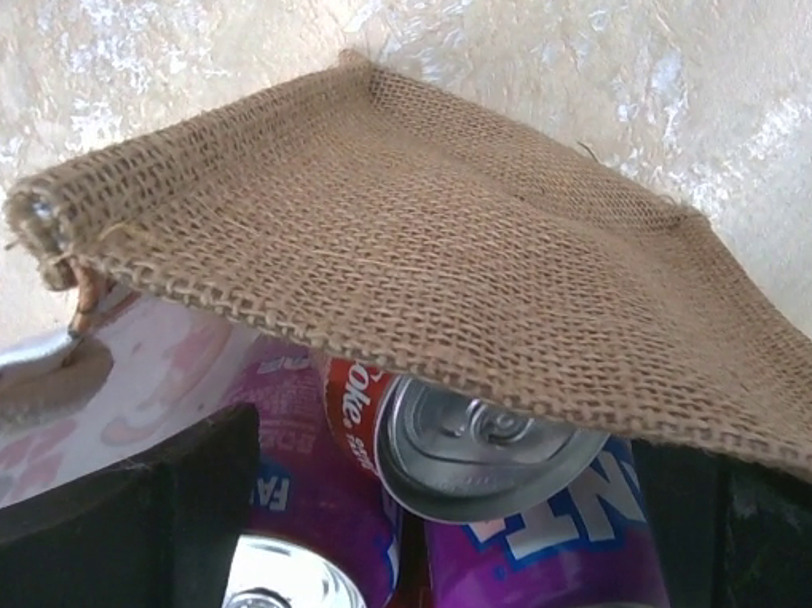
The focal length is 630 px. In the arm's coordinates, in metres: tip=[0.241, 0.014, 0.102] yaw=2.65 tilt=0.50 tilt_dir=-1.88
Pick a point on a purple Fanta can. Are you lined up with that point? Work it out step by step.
Purple Fanta can: pixel (315, 568)
Where the gripper would land: (446, 416)
Offset right in the picture ≈ -0.029 m
Offset up in the picture ≈ -0.029 m
Picture right, in the arm's axes = (cos(yaw), sin(yaw)) = (cos(2.65), sin(2.65)) = (-0.882, 0.472)
Picture up, in the arm's axes = (-sin(yaw), cos(yaw)) = (-0.472, -0.882)
Move = offset right × picture right + offset up × picture up = -0.029 × (-0.882, 0.472) + (-0.029) × (-0.472, -0.882) = (0.039, 0.012) m
New position = tip + move = (0.241, 0.014) + (0.039, 0.012) = (0.280, 0.026) m
Length of the move = √(0.039² + 0.012²) = 0.041 m
Lined up (within 0.02 m)? 0.041 ≥ 0.02, so no
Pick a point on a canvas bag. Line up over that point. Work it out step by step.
Canvas bag: pixel (353, 213)
Where the gripper would land: (446, 416)
Offset right in the picture ≈ -0.014 m
Offset up in the picture ≈ 0.052 m
Picture right, in the arm's axes = (cos(yaw), sin(yaw)) = (cos(2.65), sin(2.65)) = (-0.882, 0.472)
Picture up, in the arm's axes = (-sin(yaw), cos(yaw)) = (-0.472, -0.882)
Move = offset right × picture right + offset up × picture up = -0.014 × (-0.882, 0.472) + 0.052 × (-0.472, -0.882) = (-0.012, -0.052) m
New position = tip + move = (0.241, 0.014) + (-0.012, -0.052) = (0.229, -0.038) m
Length of the move = √((-0.012)² + (-0.052)²) = 0.053 m
Lined up to begin with (within 0.02 m)? 0.053 ≥ 0.02, so no
